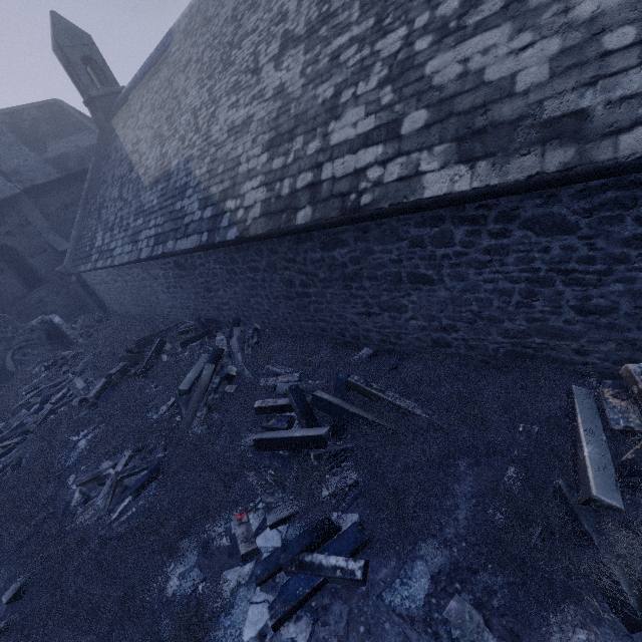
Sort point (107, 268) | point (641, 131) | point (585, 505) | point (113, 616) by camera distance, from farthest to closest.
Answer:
point (107, 268), point (113, 616), point (585, 505), point (641, 131)

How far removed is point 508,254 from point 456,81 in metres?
2.06

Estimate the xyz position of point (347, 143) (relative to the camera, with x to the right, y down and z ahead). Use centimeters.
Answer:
(39, -259, 469)

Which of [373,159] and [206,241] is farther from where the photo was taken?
[206,241]

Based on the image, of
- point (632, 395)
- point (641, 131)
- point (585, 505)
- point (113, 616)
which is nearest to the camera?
point (641, 131)

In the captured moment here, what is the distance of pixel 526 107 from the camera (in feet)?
10.3

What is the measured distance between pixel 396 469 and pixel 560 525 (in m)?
1.58

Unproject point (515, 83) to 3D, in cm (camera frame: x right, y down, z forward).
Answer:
(196, -239, 323)

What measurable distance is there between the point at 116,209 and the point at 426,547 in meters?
14.8

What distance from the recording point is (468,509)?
3488 mm

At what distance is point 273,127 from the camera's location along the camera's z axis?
240 inches

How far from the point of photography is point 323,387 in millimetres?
5574

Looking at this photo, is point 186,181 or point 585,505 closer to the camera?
point 585,505

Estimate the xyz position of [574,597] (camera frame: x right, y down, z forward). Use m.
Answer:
(2.07, 2.26, 2.63)

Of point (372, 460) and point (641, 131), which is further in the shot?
point (372, 460)

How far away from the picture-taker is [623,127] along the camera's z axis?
8.49 feet

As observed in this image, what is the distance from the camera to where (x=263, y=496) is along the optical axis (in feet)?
14.5

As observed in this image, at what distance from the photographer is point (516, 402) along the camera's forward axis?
3.91 metres

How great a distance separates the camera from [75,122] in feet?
65.9

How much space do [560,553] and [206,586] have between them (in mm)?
3812

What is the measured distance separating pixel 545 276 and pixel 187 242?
7.24 metres

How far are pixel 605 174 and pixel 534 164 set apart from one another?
0.54 metres

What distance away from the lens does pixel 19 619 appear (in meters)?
4.22
